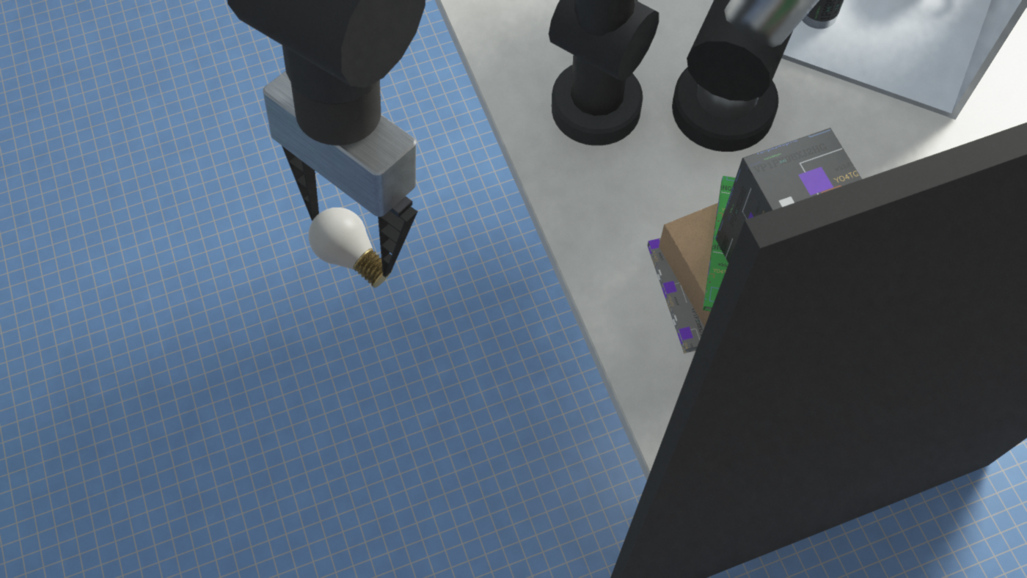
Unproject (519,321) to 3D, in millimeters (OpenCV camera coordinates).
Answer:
(13, 67, 2157)

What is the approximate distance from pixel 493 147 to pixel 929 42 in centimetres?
111.6

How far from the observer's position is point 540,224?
1.29 meters

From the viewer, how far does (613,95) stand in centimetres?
128.9

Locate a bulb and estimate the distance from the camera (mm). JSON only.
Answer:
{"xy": [345, 243], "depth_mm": 930}

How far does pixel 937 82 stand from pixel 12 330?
1.80 m

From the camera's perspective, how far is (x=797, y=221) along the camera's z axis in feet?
2.02

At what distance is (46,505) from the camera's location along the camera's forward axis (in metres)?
2.01

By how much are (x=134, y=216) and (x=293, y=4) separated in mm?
1763

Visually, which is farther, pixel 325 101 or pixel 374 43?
pixel 325 101

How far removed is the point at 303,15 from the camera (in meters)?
0.65

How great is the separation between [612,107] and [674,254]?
0.22 metres

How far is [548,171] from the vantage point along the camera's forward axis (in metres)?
1.33

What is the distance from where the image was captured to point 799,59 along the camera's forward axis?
138.5 centimetres

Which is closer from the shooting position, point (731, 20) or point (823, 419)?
point (823, 419)

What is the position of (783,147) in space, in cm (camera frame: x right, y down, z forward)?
(26.6, -14.0, 104.4)

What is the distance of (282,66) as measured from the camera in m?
2.44
